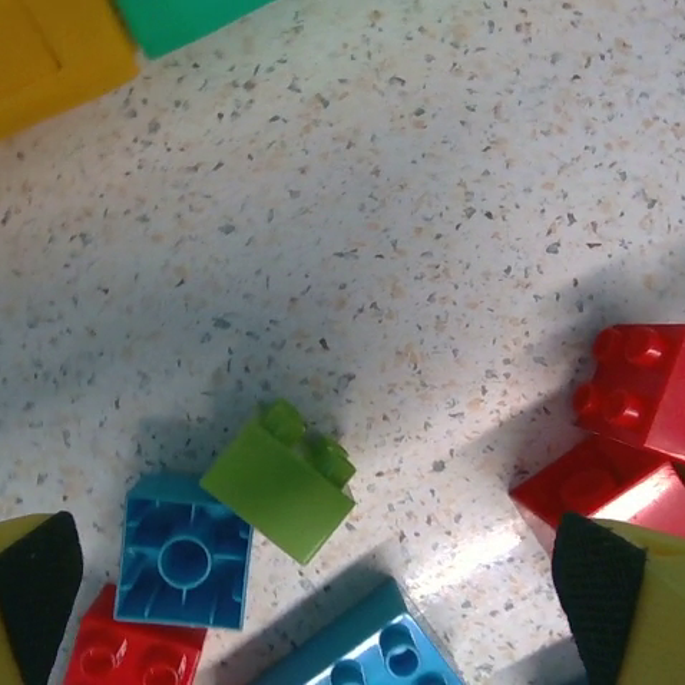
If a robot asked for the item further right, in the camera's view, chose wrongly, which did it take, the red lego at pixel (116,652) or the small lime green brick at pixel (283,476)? the red lego
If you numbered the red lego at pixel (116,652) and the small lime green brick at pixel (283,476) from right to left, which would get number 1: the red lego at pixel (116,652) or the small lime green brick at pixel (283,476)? the small lime green brick
